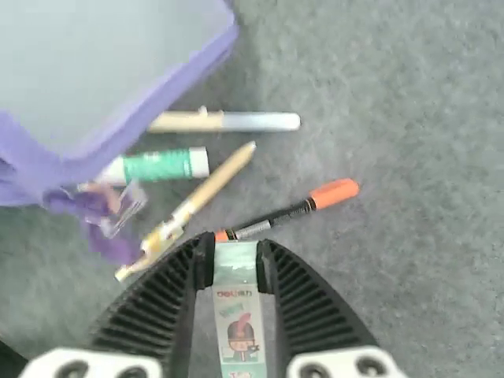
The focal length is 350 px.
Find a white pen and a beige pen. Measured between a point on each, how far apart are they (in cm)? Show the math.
White pen: at (229, 121), depth ~ 27.8 cm
Beige pen: at (200, 194), depth ~ 27.1 cm
Offset in the image plane ~ 6.1 cm
Depth offset = 27.8 - 27.1 = 0.7 cm
Distance = sqrt(offset in the image plane**2 + depth offset**2) = sqrt(6.1**2 + 0.7**2) = 6.1 cm
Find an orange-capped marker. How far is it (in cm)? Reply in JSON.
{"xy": [294, 208], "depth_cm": 28.9}
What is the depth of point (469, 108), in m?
0.326
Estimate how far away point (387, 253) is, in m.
0.304
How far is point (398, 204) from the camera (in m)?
0.309
